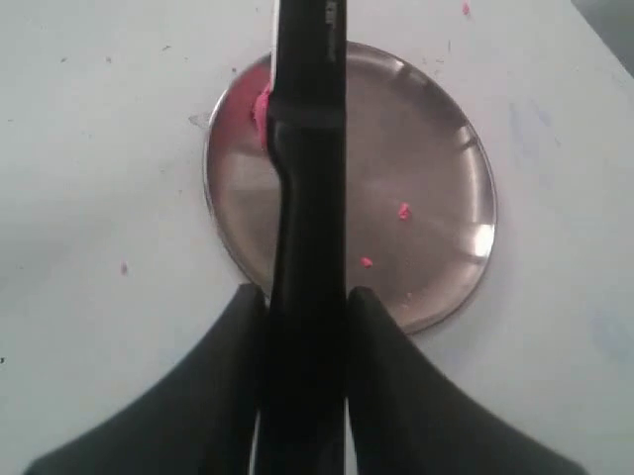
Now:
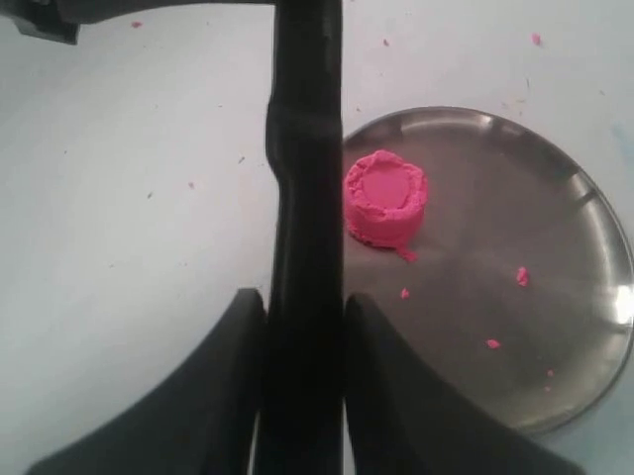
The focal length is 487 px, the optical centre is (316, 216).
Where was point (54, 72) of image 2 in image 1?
out of view
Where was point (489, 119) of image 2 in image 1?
[401, 64]
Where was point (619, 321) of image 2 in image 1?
[477, 253]
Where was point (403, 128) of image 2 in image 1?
hidden
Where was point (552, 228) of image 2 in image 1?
[436, 169]
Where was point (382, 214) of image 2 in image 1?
hidden
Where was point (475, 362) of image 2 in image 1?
[350, 273]
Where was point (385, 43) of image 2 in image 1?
out of view
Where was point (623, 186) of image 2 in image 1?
[503, 144]
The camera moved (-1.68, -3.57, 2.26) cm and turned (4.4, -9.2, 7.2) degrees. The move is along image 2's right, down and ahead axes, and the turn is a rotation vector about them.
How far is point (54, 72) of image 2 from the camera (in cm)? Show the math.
Same point in image 1: out of view, so can't triangulate
Depth ~ 45.8 cm
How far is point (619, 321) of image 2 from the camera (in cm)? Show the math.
Same point in image 1: (477, 253)
Lens distortion: small
Corrected for the turn = (477, 253) rotated by (-4.4, 9.2, -7.2) degrees = (577, 268)
Parallax in y = 268 - 321 = -53 px
Pixels from centre = 268 - 216 = 52 px
Depth = (focal length * move down - pixels from centre * move ahead) / parallax = (487 * (-3.57) - 52 * 2.26) / (-53) = (-1738.59 - 117.52) / (-53) = -1856.11 / (-53) = 35.0 cm
